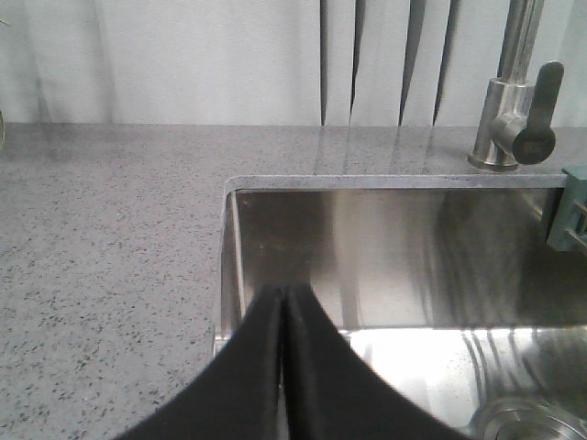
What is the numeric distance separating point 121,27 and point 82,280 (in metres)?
0.38

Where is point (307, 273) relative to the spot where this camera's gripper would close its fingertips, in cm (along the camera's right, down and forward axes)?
(2.6, 5.4, 37.7)

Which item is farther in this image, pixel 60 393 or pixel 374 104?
pixel 374 104

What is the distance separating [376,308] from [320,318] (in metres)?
0.47

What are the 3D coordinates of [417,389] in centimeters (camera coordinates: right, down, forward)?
(13.4, 19.3, 45.4)

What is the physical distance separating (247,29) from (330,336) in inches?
22.06

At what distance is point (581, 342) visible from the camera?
0.55m

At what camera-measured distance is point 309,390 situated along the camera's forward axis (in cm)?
6.9

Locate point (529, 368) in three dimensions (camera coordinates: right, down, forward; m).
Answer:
(0.282, 0.196, 0.520)

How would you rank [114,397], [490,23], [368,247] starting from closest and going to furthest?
[114,397] < [368,247] < [490,23]

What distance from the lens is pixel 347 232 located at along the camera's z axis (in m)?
0.48

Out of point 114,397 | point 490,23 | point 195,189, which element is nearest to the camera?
point 114,397

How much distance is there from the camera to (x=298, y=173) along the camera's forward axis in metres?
0.48

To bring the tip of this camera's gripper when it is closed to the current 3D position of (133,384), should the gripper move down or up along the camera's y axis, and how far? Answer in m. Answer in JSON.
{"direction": "down", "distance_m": 0.063}

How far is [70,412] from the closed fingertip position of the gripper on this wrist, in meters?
0.15

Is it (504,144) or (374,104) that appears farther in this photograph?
(374,104)

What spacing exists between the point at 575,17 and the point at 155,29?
1.793 ft

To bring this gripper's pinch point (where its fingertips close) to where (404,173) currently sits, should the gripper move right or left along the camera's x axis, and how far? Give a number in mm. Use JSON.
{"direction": "right", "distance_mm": 127}

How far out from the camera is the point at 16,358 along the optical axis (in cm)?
23.6

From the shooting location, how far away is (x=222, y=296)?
0.29 metres

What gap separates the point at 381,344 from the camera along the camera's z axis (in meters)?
0.53

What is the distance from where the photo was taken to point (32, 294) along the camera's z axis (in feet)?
0.93

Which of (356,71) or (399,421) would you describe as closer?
(399,421)

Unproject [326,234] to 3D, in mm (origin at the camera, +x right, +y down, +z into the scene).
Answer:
(44, 39, 477)

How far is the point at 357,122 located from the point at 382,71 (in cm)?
7.5

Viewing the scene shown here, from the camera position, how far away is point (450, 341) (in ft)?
1.75

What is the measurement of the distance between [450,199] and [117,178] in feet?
1.11
